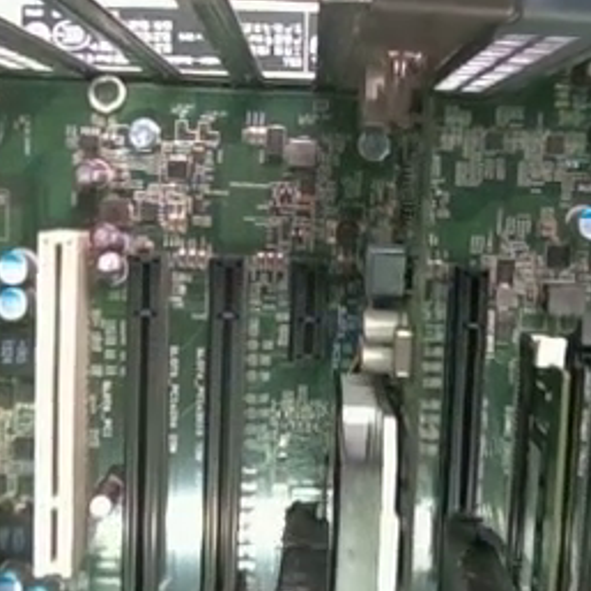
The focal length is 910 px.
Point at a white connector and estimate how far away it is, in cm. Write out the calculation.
Pixel: (63, 277)
Endpoints: (59, 575), (64, 231)
Span in the image = sqrt((64 - 59)**2 + (575 - 231)**2) = 344 px
Actual span ~ 8.6 cm
Distance = focal length * actual span / span in the image = 910 * 8.6 / 344 = 22.8 cm
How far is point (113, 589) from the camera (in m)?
0.238
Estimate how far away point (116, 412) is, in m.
0.235
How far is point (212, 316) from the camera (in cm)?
23.3
